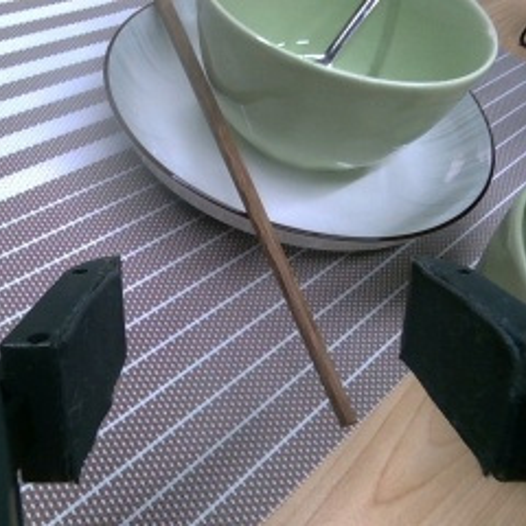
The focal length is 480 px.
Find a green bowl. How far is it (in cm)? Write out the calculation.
Position in the image: (327, 117)
Endpoints: (213, 85), (472, 85)
Span in the image = 472 − 213 = 259 px
Actual span ≈ 9.4 cm
Depth = focal length × actual span ÷ span in the image = 480 × 9.4 ÷ 259 = 17.4 cm
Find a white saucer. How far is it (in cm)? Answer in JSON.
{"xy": [364, 209], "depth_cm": 21.2}
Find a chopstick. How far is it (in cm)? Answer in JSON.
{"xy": [224, 136], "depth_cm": 17.9}
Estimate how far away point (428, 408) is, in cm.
17.2
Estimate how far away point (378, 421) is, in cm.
16.5
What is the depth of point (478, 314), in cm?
7.7
